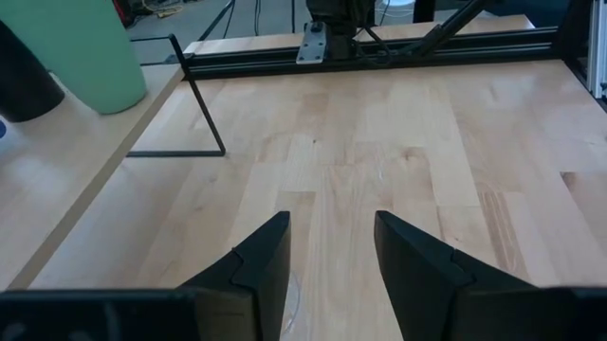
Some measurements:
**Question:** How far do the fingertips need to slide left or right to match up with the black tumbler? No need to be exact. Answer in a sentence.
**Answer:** That's 0.29 m left.

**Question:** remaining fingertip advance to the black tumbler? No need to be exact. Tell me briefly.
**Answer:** Roughly 0.22 m.

